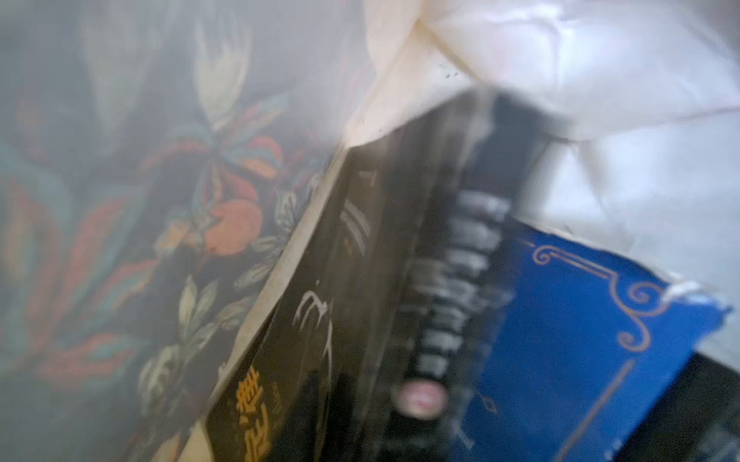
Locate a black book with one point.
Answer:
(320,320)

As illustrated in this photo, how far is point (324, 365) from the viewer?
0.257 ft

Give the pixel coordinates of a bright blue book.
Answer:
(580, 340)

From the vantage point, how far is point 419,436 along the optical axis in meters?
0.057
